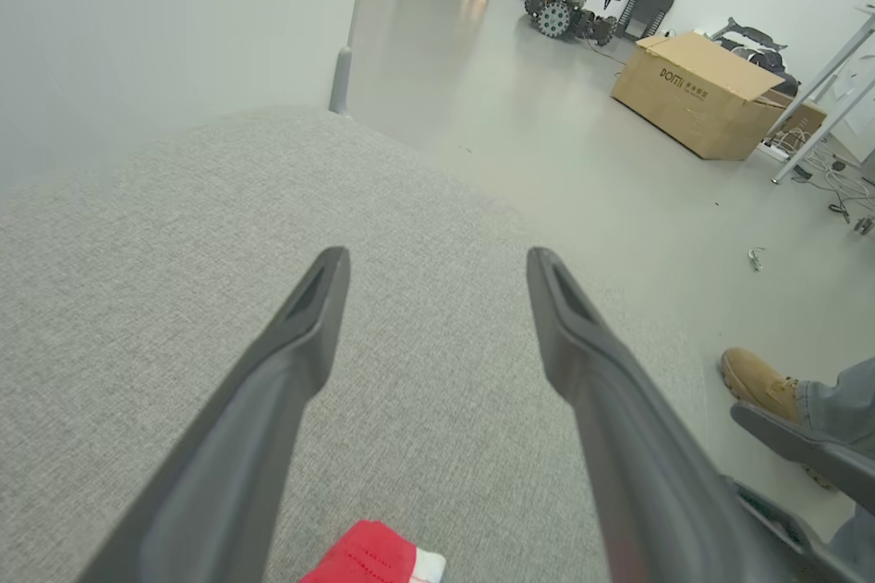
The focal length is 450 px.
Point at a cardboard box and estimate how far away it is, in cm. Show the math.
Position in the image: (700, 93)
Endpoints: (632, 54), (766, 133)
Size in pixels = √((766 − 632)² + (133 − 54)²) = 156 px
Actual size ≈ 66.6 cm
Distance from the camera = focal length × actual size / size in pixels = 450 × 66.6 / 156 = 192.1 cm
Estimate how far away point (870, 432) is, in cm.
65.2
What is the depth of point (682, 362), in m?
0.353
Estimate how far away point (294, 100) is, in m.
0.968
